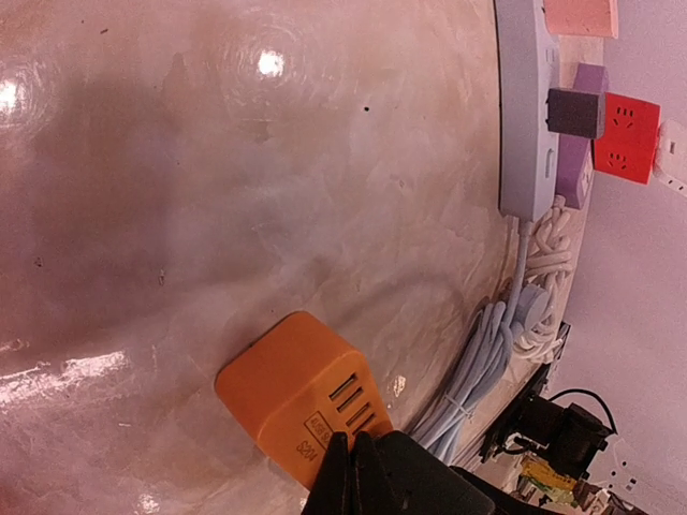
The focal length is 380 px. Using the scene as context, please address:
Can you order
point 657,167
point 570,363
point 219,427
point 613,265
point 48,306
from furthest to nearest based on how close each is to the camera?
point 570,363 > point 613,265 > point 657,167 > point 219,427 > point 48,306

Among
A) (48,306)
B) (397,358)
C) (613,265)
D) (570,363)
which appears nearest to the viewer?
(48,306)

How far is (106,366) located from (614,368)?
757 millimetres

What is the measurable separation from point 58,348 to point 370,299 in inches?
5.16

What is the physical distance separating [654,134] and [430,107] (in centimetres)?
24.2

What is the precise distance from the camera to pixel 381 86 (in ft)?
0.46

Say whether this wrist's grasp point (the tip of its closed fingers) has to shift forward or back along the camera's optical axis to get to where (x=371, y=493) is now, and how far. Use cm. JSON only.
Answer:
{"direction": "back", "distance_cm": 2.9}

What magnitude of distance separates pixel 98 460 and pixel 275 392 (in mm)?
73

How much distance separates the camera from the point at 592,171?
12.21 inches

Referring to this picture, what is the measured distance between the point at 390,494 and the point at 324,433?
0.07m

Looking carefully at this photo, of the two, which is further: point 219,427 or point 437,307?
point 437,307

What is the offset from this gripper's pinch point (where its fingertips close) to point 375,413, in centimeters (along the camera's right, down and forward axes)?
(1.1, 1.3, 5.3)

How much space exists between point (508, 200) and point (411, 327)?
107 mm

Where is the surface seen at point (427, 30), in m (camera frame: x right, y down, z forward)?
(0.038, -0.104, 0.149)

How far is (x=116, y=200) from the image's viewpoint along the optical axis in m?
0.09

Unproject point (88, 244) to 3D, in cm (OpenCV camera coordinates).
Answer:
(-7.0, -0.4, 8.7)

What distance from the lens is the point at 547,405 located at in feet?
1.50

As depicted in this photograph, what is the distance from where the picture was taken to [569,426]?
414mm

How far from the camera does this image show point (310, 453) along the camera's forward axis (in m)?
0.13

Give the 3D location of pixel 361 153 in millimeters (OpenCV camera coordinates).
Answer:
(7, -41, 145)

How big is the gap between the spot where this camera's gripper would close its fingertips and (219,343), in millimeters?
59

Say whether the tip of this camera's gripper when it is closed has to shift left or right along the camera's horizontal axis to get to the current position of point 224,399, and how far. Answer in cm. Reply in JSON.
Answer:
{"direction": "left", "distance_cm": 4.4}

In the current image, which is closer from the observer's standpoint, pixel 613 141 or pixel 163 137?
pixel 163 137

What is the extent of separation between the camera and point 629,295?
1.669 ft

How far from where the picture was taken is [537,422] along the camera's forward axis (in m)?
0.45

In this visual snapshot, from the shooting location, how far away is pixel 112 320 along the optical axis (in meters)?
0.10

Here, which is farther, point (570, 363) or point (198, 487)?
point (570, 363)
